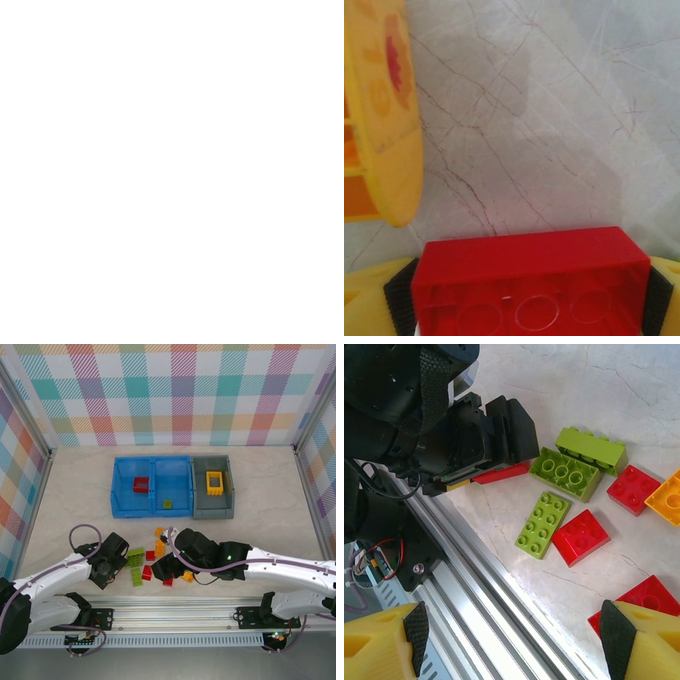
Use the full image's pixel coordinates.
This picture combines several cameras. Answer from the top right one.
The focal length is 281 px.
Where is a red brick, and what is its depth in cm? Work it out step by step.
Pixel: (529, 267)
Opposite edges: (412, 281), (647, 281)
Size in the image = 647 - 412 = 235 px
Actual size ≈ 6.5 cm
Distance from the camera = focal length × actual size / size in the image = 281 × 6.5 / 235 = 7.8 cm
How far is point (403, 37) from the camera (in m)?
0.062
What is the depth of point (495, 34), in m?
0.076
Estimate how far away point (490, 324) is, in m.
0.075
